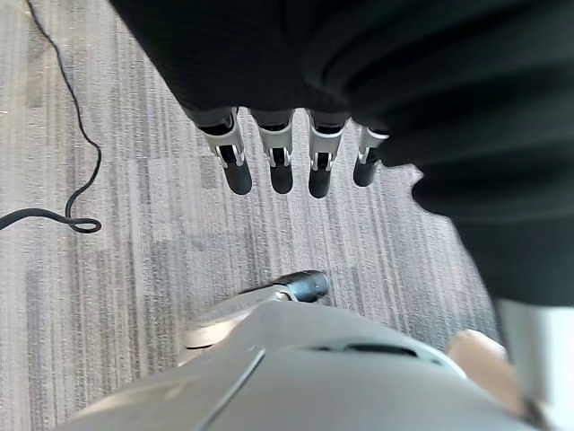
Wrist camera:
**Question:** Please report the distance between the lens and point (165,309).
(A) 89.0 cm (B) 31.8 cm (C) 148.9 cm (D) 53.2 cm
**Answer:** (D)

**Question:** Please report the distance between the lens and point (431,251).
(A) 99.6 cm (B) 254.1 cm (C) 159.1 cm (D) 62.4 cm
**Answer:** (D)

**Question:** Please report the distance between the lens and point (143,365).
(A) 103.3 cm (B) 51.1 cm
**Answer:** (B)

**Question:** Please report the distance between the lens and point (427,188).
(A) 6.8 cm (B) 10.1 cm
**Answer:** (A)

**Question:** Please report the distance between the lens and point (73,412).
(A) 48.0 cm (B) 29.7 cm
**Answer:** (A)

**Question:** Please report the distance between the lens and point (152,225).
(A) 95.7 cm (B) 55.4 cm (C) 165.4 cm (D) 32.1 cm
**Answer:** (B)

